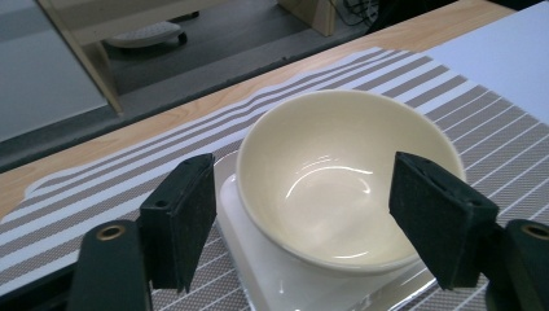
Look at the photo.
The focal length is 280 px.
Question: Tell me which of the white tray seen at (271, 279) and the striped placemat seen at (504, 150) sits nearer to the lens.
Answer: white tray

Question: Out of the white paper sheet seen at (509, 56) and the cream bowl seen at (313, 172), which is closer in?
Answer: cream bowl

